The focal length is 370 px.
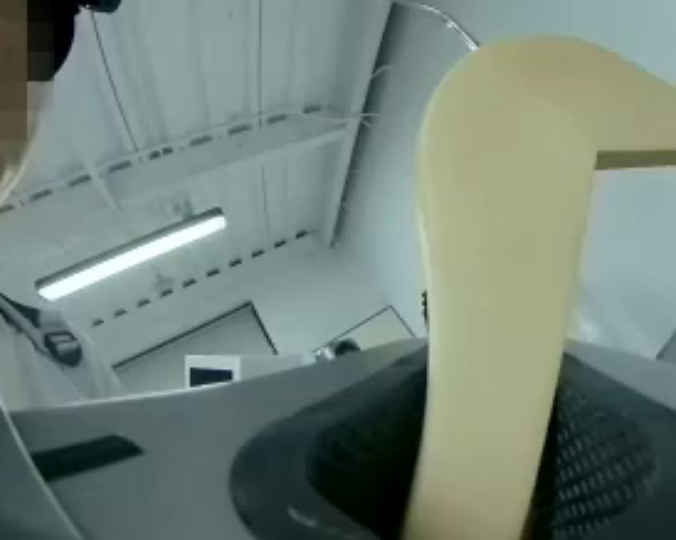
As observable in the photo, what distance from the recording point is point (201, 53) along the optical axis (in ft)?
5.311

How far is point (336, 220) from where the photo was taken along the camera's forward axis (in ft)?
12.108

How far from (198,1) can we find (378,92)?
3.815ft

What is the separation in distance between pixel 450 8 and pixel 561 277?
1.710 metres

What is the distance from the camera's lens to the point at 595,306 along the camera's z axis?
1420 mm

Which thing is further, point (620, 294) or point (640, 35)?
point (620, 294)

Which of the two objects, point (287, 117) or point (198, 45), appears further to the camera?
point (287, 117)

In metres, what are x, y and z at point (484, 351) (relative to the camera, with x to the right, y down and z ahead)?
(0.032, 0.020, 0.085)

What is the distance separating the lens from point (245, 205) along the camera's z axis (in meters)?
3.008

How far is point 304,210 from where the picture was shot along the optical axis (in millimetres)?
3540

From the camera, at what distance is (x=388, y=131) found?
7.369 ft

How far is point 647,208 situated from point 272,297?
11.037 feet

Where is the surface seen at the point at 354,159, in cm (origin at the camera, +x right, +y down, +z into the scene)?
(9.8, -84.4, 286.6)

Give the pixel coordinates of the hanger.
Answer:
(516,262)

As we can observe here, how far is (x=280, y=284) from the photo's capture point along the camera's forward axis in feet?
12.837

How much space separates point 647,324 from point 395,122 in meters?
1.734

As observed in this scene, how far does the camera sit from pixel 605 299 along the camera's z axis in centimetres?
134.6
